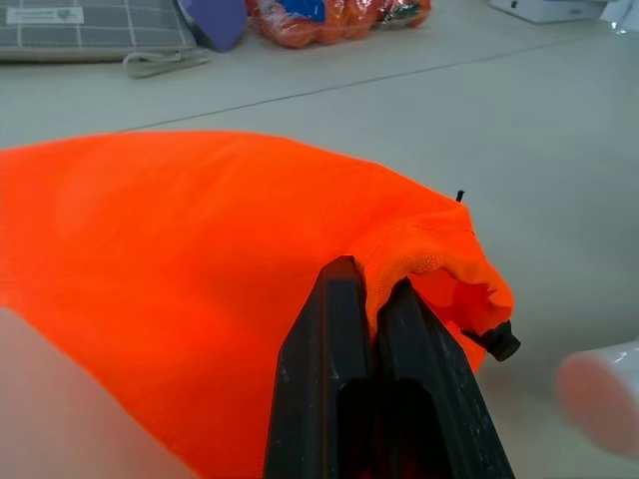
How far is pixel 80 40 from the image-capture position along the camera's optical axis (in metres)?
0.309

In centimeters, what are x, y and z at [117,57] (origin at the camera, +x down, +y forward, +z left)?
(-14.9, 31.7, 16.3)

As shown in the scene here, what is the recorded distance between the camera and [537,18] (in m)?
0.567

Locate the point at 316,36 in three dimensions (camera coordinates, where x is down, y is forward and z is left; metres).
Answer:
(-0.201, 0.384, 0.002)

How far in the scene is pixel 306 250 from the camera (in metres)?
0.109

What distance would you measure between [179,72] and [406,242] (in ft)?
1.025

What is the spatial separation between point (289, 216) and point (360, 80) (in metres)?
0.271

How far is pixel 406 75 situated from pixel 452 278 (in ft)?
1.069

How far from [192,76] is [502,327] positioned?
308 mm

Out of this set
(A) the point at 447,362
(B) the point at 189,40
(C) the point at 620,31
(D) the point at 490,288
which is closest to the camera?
(A) the point at 447,362

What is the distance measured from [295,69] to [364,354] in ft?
1.107

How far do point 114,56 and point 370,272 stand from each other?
13.18 inches

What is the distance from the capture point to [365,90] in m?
0.334

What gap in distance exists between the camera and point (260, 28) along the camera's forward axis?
0.386m

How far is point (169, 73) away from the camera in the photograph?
32.0 cm

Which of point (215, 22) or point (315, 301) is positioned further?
point (215, 22)

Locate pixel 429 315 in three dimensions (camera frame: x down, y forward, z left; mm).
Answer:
(13, 69, -20)

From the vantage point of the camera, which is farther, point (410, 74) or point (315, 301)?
point (410, 74)

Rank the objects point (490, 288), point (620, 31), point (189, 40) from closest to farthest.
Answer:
point (490, 288)
point (189, 40)
point (620, 31)

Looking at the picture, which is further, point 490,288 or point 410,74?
point 410,74

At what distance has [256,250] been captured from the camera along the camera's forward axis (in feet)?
0.376

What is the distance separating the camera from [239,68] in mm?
341

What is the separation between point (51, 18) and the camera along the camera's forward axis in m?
0.319
